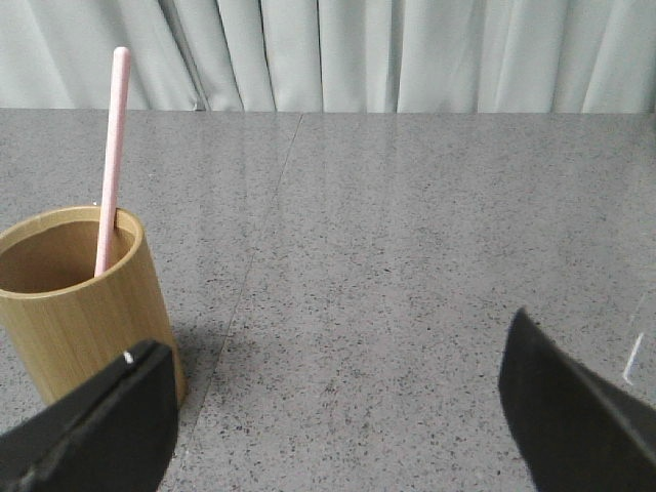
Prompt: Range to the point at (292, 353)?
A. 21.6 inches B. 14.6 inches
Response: B

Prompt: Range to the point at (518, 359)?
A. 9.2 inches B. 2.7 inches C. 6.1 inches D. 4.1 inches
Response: D

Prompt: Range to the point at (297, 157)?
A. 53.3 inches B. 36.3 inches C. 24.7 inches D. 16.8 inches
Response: C

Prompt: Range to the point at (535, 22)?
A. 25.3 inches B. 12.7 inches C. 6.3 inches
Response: A

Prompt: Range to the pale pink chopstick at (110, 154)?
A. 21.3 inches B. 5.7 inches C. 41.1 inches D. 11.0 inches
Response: D

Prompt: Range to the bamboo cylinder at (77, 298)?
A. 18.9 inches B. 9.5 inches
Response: B

